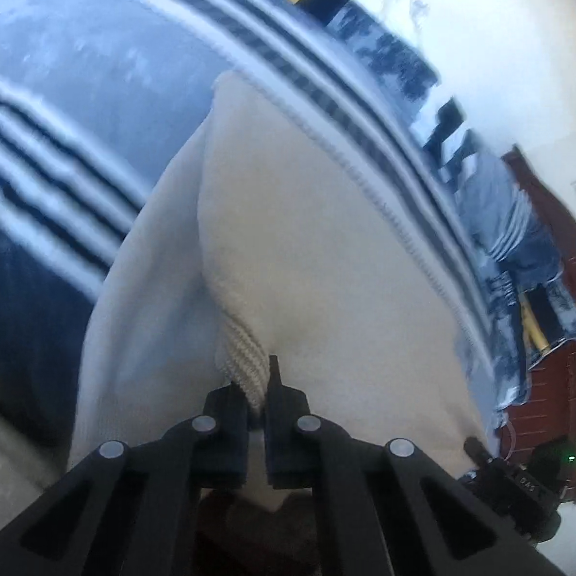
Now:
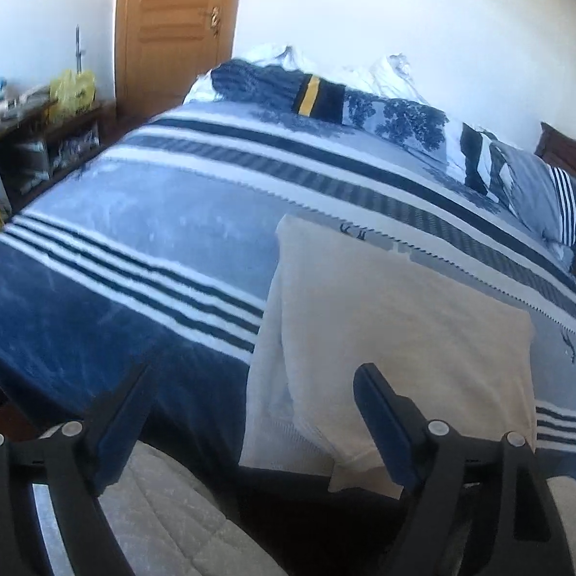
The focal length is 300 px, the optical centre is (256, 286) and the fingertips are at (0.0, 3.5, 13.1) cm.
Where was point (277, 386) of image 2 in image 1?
[134, 346]
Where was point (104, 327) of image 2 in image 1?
out of view
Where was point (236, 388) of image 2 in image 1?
[67, 342]
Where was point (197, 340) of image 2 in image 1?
[21, 239]
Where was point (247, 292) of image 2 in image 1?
[126, 166]
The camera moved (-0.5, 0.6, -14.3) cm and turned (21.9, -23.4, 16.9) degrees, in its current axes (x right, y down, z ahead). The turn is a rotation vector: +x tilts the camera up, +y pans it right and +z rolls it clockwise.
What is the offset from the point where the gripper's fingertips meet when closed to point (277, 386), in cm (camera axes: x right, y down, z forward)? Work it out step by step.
Same point in image 1: (134, 346)
Lens distortion: small
With the camera's turn undone = (134, 346) rotated by (-21.9, 23.4, -16.9) degrees = (296, 493)
Shift in y = 493 - 386 = 107 px
Pixels from centre = 493 - 286 = 207 px
Depth = (focal length × move down - pixels from centre × move ahead) / shift = (300 × 0.6 - 207 × (-14.3)) / 107 = (180 - (-2960.1)) / 107 = 3140.1 / 107 = 29.3 cm
Right of the camera ≈ 2.1 cm
Down from the camera ≈ 10.2 cm
From the fingertips = (right, down, depth) - fingertips = (2.1, 10.2, 29.3) - (0.0, 3.5, 13.1) = (2.1, 6.7, 16.2) cm
Between the fingers? no
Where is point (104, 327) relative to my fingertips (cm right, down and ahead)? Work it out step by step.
Same point in image 1: out of view, so can't triangulate
Estimated depth ≈ 30.5 cm
Right of the camera ≈ -17.2 cm
Down from the camera ≈ 4.7 cm
From the fingertips = (right, down, depth) - fingertips = (-17.2, 4.7, 30.5) - (0.0, 3.5, 13.1) = (-17.2, 1.2, 17.4) cm
Between the fingers? no
